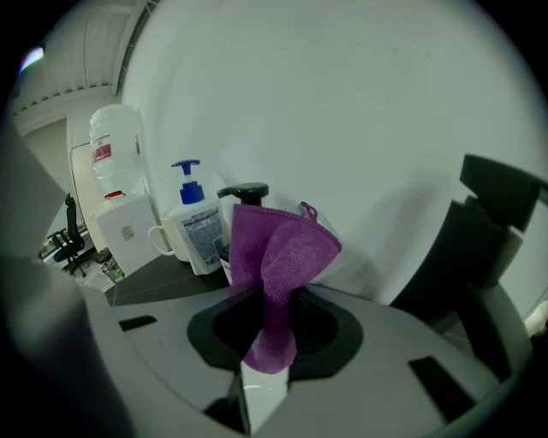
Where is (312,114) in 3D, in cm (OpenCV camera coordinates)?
(3.3, -9.2, 9.4)

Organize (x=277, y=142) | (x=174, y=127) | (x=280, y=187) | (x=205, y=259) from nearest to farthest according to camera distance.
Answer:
1. (x=277, y=142)
2. (x=280, y=187)
3. (x=205, y=259)
4. (x=174, y=127)

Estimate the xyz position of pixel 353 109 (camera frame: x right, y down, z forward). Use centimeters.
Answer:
(6.3, -8.7, 7.6)

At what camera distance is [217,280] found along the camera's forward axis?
0.179 meters

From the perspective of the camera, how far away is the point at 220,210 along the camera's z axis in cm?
18.3

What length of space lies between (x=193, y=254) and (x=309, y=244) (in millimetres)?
162

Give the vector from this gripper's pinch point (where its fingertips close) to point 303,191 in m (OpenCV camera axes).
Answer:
(0.036, -0.081, 0.023)

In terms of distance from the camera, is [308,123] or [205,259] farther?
[205,259]

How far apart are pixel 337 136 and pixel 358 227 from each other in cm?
8.6

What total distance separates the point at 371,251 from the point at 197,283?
9.46 inches

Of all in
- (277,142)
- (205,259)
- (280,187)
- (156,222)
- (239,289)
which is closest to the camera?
(239,289)

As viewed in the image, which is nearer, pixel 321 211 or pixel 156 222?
pixel 321 211

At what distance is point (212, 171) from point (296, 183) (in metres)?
0.141

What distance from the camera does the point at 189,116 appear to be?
0.557 feet

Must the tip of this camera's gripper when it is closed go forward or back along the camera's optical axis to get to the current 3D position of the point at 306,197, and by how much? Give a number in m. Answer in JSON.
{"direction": "forward", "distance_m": 0.023}

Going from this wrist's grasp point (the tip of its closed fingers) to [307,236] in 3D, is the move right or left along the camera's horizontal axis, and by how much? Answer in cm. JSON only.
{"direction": "right", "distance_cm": 3.2}

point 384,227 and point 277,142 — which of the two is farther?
point 277,142

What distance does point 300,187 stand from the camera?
0.129 meters

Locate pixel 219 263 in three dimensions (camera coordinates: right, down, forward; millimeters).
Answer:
(-90, 73, 195)

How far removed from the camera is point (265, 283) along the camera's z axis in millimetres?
94

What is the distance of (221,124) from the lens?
0.478 feet

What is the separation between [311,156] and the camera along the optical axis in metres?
0.111

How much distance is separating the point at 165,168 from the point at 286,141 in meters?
0.368

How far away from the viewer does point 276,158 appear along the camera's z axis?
129mm

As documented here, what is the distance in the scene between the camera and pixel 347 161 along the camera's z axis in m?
0.097

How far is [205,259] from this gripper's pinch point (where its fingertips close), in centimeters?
12.1

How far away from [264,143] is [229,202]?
0.100m
